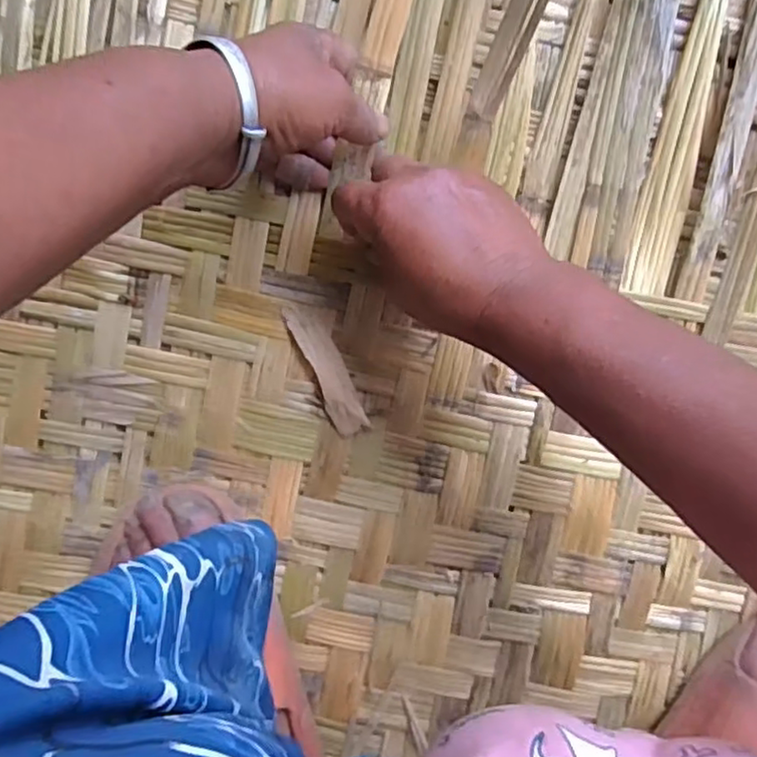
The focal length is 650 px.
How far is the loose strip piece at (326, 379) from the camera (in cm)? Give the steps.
Endpoints: (295, 304), (355, 435)
True size ≈ 8.9 cm
Apparent size = sqrt((355 - 295)^2 + (435 - 304)^2) = 144 px
Distance from the camera = focal length * true size / apparent size = 650 * 8.9 / 144 = 40.2 cm
